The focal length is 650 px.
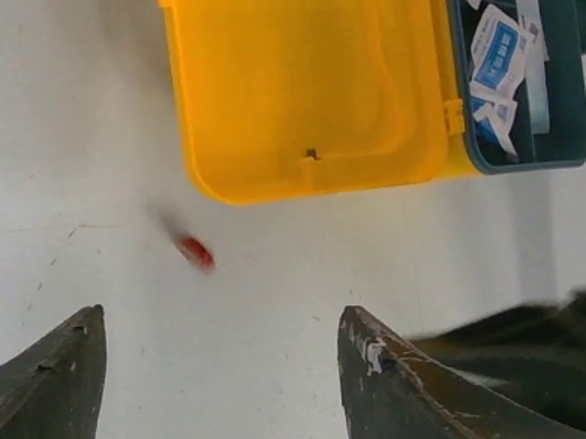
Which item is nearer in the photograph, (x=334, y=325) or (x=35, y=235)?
(x=35, y=235)

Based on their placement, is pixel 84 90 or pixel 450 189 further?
pixel 450 189

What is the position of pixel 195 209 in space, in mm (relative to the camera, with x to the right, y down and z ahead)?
(-62, -7, 404)

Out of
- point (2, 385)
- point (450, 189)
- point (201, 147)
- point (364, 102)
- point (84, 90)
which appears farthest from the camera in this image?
point (450, 189)

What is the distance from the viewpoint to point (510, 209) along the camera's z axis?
25.86 inches

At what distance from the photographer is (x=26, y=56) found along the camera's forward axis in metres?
0.338

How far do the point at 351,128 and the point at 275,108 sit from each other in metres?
0.051

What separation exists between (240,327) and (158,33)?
19.4cm

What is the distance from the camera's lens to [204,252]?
15.95 inches

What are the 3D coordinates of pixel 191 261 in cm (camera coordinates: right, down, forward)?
(-6.4, 2.6, 39.8)

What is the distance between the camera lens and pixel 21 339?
0.323 meters

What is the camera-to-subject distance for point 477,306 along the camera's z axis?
606 mm

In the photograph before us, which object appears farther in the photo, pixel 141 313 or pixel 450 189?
pixel 450 189

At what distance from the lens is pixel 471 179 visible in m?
0.616

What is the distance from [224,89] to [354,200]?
0.641ft

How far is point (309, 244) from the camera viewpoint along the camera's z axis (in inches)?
18.42

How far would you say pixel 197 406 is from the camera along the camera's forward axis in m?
0.392

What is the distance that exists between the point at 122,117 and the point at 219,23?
84 millimetres

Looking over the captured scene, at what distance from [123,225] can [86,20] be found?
121mm

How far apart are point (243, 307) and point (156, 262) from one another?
7.2 cm

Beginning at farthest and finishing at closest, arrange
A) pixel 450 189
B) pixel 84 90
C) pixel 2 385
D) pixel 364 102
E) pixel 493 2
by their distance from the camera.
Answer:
1. pixel 450 189
2. pixel 493 2
3. pixel 364 102
4. pixel 84 90
5. pixel 2 385

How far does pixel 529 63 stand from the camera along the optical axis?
479mm

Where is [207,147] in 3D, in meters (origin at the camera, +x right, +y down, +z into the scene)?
(-0.044, -0.036, 0.323)
